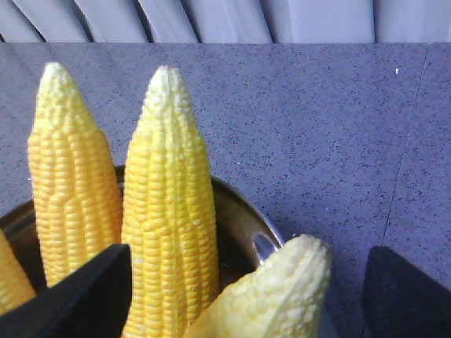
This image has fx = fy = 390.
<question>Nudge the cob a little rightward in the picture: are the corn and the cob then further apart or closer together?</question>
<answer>further apart</answer>
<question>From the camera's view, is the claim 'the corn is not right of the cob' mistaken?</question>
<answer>no</answer>
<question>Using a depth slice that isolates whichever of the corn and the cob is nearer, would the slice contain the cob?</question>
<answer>yes</answer>
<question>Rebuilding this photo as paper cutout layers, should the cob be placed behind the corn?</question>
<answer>no</answer>
